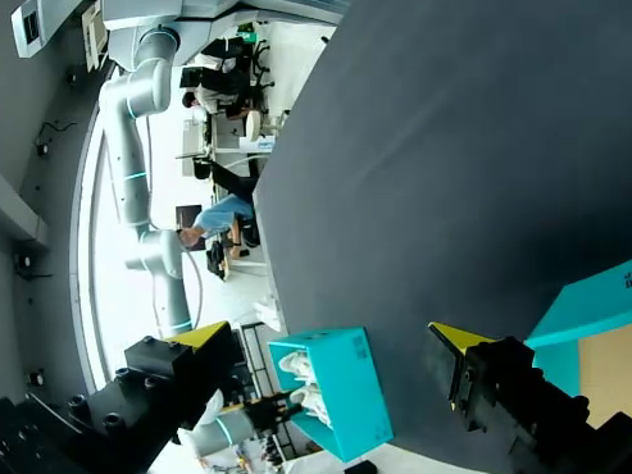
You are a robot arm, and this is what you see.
Estimate the real-world distance between point [389, 301] and point [304, 232].
Answer:
0.373 m
how far away is point [324, 387] from the camera in this shot
Answer:
Looks like 0.483 m.
Let me know whether point [257, 256] is farther from the camera than 6 m.
Answer:
Nope
Do you think point [389, 301] or point [486, 245] is closer to the camera?
Answer:
Pretty sure it's point [486, 245].
I want the one farther from the camera, point [286, 113] or point [357, 91].
Answer:
The farther one is point [286, 113].
